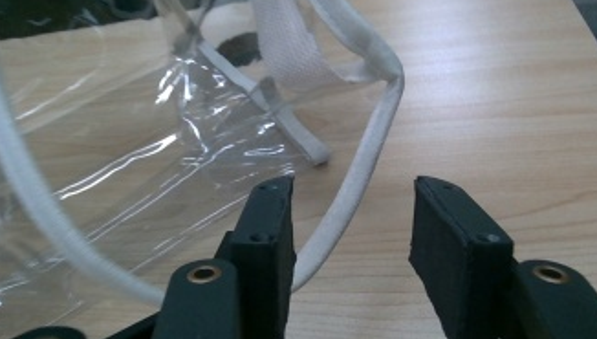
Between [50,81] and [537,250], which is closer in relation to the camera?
[537,250]

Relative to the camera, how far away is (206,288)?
0.219 ft

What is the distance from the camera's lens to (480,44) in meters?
0.268

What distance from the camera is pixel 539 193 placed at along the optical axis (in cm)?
18.5

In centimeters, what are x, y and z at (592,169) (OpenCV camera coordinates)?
(14.4, 0.0, 18.5)

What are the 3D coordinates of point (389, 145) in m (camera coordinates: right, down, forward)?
(0.053, -0.014, 0.228)

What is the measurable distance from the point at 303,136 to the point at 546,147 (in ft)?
0.441

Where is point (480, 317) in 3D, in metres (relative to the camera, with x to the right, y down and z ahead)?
(0.034, 0.028, 0.072)

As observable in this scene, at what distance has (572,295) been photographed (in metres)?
0.061

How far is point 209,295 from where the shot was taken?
65 millimetres

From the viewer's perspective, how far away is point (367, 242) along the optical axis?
0.626 ft

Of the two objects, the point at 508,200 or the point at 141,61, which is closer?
the point at 508,200

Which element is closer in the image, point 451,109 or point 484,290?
point 484,290

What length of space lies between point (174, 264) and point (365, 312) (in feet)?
0.345

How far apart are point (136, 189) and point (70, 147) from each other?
3.53 inches

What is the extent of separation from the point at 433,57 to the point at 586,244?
0.158 metres

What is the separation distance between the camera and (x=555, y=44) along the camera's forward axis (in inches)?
9.84

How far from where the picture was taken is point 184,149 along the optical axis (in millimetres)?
274

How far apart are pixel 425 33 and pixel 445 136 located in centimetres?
10.8

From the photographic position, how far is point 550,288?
0.062m

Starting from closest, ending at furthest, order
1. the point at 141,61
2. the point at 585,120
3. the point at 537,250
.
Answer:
1. the point at 537,250
2. the point at 585,120
3. the point at 141,61

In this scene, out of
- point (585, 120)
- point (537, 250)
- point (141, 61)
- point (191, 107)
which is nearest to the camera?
point (537, 250)

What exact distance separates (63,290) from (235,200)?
104mm
